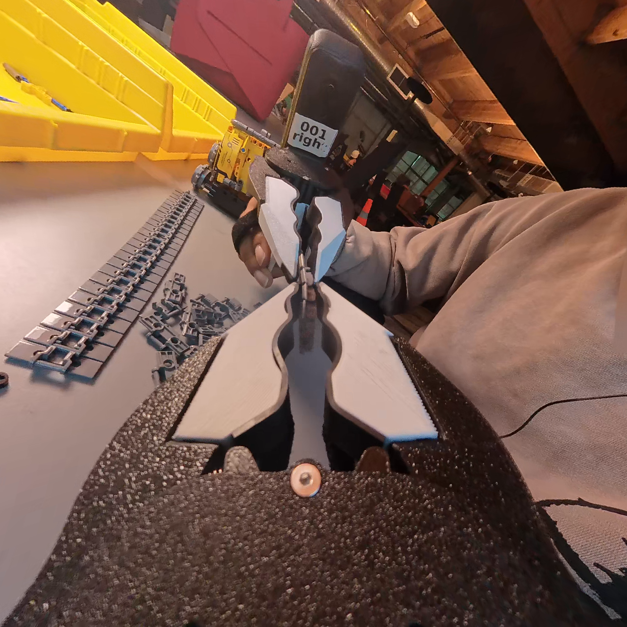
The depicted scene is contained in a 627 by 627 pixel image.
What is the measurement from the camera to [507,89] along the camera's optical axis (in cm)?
324.3

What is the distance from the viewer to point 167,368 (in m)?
0.171

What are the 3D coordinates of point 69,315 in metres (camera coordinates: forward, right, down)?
(0.162, -0.150, 0.001)

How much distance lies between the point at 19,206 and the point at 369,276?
1.219ft

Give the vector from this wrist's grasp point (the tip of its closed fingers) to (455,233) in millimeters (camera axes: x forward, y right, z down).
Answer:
(222, 201, -99)

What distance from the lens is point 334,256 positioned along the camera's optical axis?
0.610 feet

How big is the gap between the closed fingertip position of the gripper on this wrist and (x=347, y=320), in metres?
0.052

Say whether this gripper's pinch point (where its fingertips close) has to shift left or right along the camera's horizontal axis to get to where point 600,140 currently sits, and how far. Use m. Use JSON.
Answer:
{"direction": "right", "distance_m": 3.522}

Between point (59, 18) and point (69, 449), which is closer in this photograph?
point (69, 449)

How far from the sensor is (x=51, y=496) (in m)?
0.111

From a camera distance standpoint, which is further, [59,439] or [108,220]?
[108,220]

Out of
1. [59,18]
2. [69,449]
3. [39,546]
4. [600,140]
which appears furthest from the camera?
[600,140]

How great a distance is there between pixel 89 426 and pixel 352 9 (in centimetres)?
734.1

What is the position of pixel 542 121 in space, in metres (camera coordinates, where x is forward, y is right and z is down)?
(3.325, 2.895, -2.429)

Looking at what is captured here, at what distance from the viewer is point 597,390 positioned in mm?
190

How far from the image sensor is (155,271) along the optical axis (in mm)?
231

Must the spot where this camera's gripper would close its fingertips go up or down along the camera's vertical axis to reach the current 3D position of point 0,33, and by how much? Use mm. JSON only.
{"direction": "up", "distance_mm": 297}

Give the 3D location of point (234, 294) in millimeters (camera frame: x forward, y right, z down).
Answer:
(278, -83, -20)

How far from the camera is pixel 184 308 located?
22.2 centimetres

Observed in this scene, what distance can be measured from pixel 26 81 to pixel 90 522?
48.9cm

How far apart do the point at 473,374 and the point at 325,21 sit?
6793mm

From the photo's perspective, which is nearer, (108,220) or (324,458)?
(324,458)

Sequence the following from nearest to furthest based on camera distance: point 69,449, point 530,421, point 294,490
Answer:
point 294,490
point 69,449
point 530,421

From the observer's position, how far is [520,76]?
10.075 ft

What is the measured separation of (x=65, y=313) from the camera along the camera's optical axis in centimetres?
16.1

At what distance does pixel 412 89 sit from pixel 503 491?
15.229 feet
